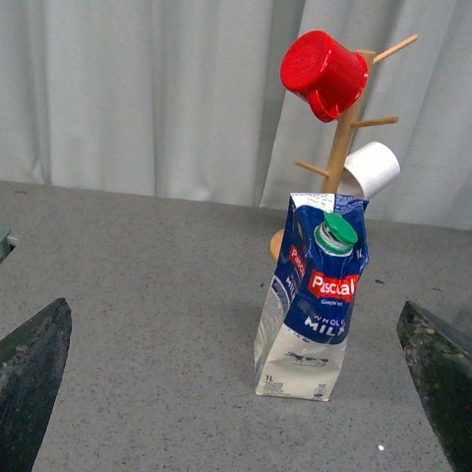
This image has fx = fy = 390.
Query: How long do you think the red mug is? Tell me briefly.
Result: Roughly 9.1 centimetres at its longest.
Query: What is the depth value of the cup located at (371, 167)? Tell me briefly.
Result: Maybe 51.4 centimetres.
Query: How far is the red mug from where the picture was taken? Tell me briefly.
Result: Maybe 40.1 centimetres.
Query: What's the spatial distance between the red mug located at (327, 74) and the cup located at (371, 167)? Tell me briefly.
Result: Around 16.5 centimetres.
